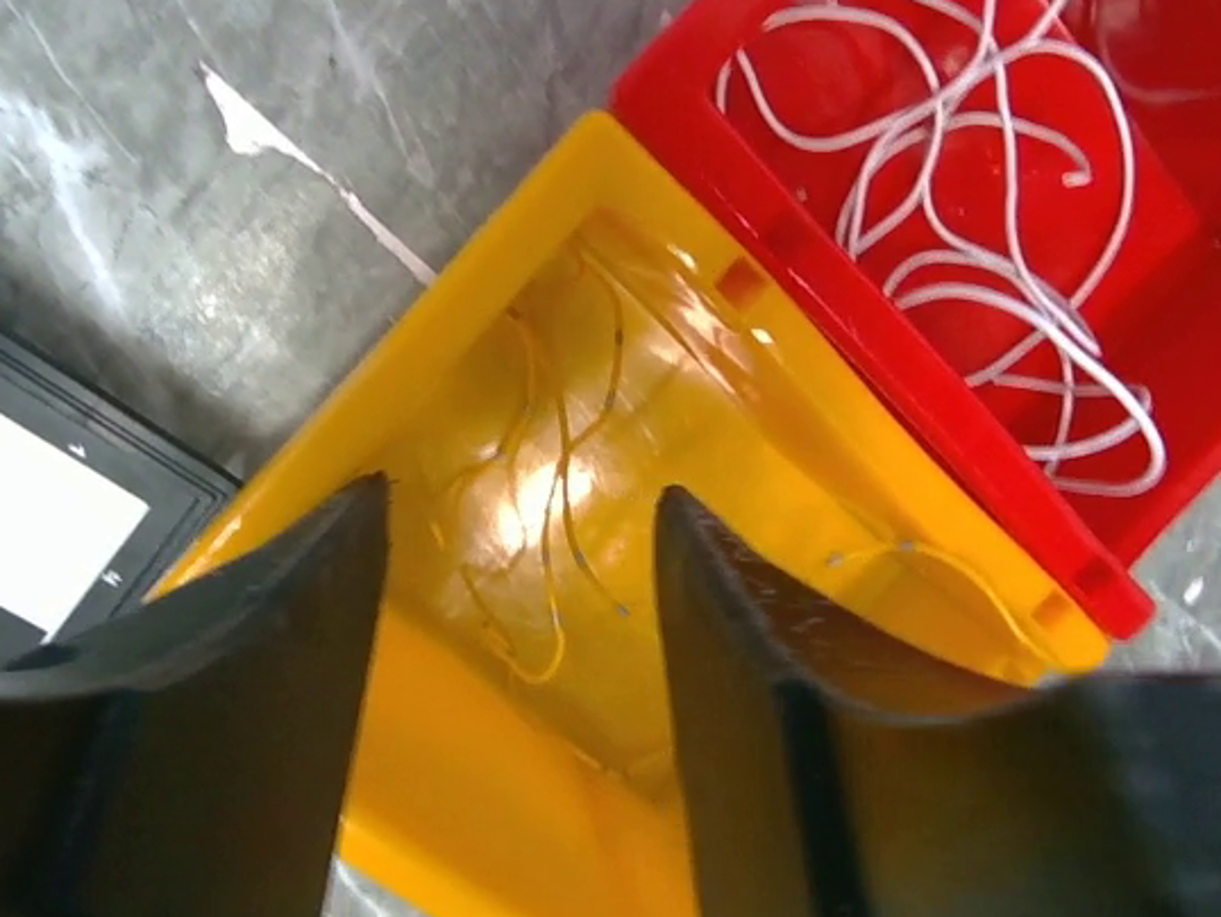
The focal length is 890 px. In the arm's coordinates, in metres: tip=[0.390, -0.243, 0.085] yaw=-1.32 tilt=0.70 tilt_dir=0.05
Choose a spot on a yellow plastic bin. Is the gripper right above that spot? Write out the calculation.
Yellow plastic bin: at (600, 355)
Where the gripper would land: (486, 413)
Error right in the picture ~ 0.028 m
Error up in the picture ~ 0.013 m
Picture right, in the arm's axes = (cos(yaw), sin(yaw)) = (cos(-1.32), sin(-1.32)) = (0.248, -0.969)
Picture up, in the arm's axes = (-sin(yaw), cos(yaw)) = (0.969, 0.248)
Move = error right * picture right + error up * picture up = 0.028 * (0.248, -0.969) + 0.013 * (0.969, 0.248) = (0.020, -0.024) m
Target = tip + move = (0.390, -0.243) + (0.020, -0.024) = (0.410, -0.267) m
Distance to move = sqrt(0.020**2 + (-0.024)**2) = 0.031 m
Lined up (within 0.02 m)? 0.031 >= 0.02, so no
